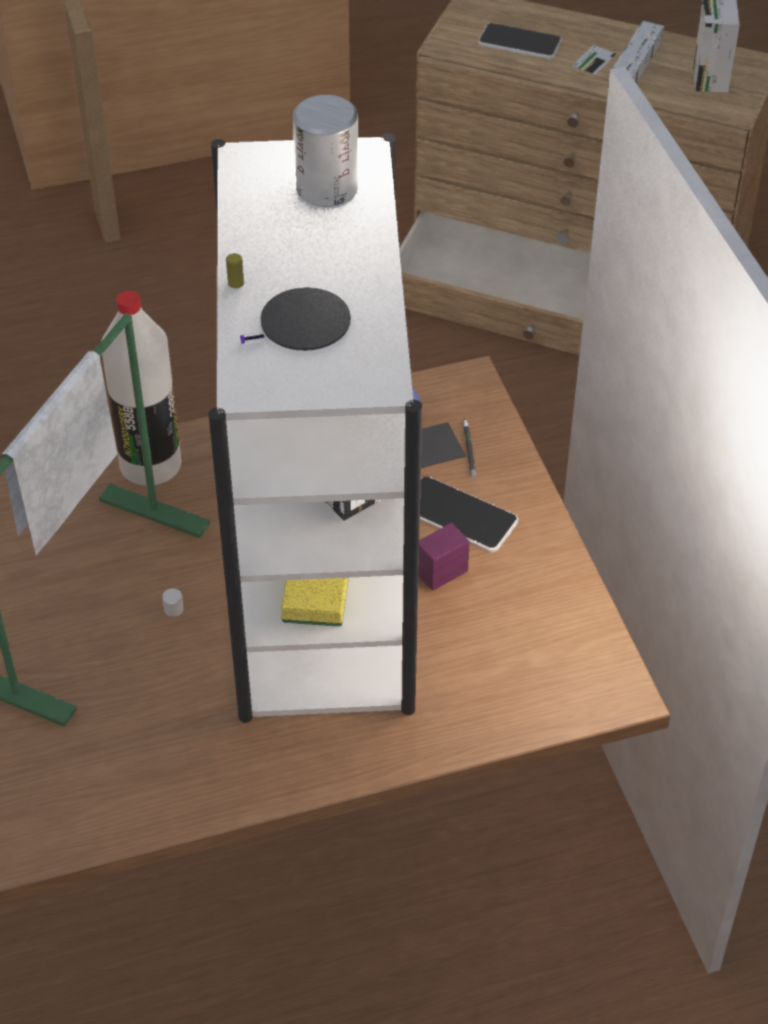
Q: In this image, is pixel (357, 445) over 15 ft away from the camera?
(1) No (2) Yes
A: 1
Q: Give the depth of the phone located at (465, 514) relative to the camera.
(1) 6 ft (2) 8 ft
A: 2
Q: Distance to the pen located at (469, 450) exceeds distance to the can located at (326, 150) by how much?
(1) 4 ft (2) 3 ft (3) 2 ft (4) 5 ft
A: 3
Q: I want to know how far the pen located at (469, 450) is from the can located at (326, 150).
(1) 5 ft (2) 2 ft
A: 2
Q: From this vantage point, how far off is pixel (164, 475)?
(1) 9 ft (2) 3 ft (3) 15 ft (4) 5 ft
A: 1
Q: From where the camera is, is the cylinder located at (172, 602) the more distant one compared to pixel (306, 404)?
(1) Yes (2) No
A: 1
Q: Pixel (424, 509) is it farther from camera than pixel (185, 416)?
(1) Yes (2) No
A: 2
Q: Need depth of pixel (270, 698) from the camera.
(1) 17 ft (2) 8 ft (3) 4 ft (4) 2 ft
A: 2
